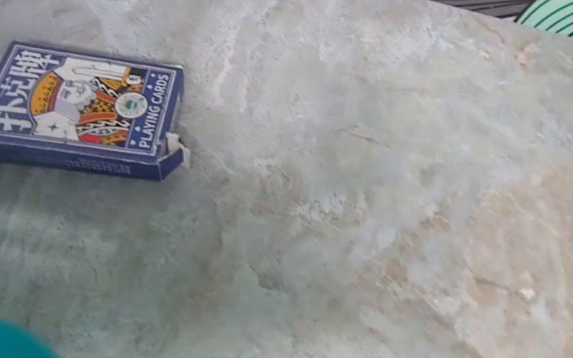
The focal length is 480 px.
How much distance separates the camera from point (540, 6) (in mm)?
355

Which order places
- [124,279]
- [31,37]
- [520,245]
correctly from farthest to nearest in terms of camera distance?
[31,37], [520,245], [124,279]

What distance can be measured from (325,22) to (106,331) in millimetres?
219

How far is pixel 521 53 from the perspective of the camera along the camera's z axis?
338 millimetres

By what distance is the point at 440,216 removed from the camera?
10.47 inches

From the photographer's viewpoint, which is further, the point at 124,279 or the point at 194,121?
the point at 194,121

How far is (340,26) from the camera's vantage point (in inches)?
12.89

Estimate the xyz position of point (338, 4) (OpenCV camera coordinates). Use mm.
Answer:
(39, -120, 336)

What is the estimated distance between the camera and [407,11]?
1.124 feet

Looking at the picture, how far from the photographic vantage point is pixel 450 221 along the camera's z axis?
0.265 m

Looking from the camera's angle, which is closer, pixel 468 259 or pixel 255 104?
pixel 468 259

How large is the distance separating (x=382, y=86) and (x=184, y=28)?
0.436 ft

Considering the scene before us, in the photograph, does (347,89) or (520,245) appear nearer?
(520,245)

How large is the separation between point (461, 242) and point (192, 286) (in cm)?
14.2

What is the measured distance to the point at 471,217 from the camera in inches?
10.53

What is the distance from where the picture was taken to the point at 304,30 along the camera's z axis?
1.055ft

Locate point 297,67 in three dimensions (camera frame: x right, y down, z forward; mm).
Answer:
(8, -68, 305)

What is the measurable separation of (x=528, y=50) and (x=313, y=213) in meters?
0.216

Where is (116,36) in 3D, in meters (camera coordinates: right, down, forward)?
(-0.103, -0.084, 0.300)

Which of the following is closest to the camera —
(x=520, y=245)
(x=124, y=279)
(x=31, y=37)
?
(x=124, y=279)

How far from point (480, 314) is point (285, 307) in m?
0.099

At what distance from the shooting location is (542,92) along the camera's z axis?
0.321m

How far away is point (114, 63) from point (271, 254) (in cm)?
12.8
